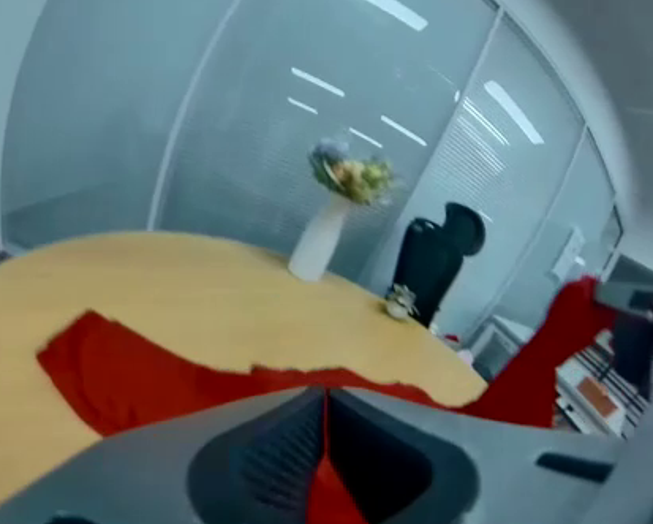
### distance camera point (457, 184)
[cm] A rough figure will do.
113 centimeters or so.

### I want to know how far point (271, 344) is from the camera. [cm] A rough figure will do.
The depth is 34 centimeters.

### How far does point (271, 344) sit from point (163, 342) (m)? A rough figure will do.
I get 0.15 meters.

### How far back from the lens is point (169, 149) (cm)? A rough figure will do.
Roughly 83 centimeters.

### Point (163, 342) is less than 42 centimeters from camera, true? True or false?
true

